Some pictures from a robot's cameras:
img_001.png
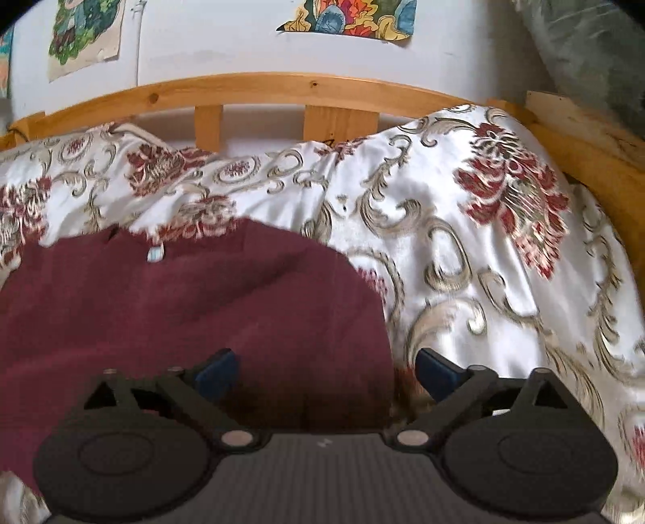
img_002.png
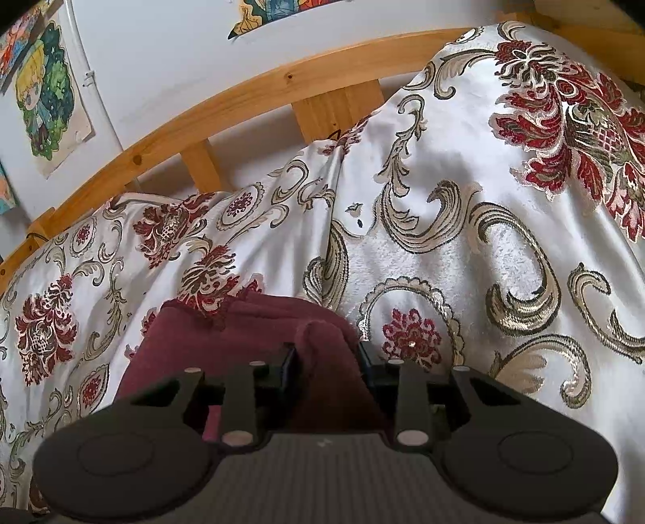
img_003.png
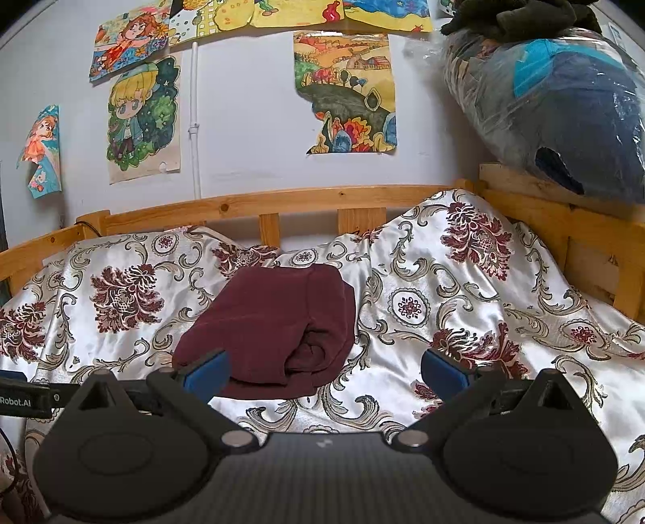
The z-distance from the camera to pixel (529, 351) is eleven inches.
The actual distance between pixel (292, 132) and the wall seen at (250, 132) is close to four inches.
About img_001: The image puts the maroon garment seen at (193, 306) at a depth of eight inches.
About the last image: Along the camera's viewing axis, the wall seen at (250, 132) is twenty-seven inches out.
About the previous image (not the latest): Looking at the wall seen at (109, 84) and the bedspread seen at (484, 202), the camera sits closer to the bedspread.
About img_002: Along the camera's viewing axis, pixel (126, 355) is nine inches out.
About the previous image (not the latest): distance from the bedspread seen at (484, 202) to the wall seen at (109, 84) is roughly twenty-five inches
